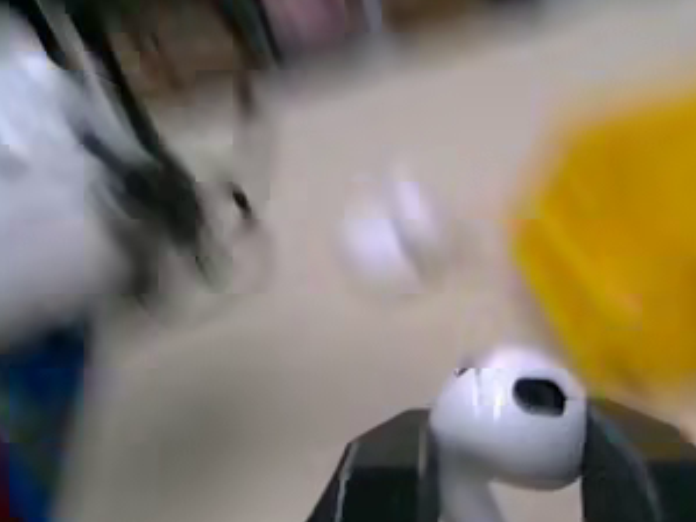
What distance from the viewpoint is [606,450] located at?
0.082 meters

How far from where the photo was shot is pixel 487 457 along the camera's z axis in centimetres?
9.3

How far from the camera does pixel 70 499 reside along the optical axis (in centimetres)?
38.1

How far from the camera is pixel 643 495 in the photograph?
70mm

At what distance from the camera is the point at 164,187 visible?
0.236 m

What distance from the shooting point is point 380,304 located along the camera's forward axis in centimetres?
42.9

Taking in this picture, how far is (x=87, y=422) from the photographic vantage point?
1.377ft

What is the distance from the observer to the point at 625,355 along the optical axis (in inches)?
13.45
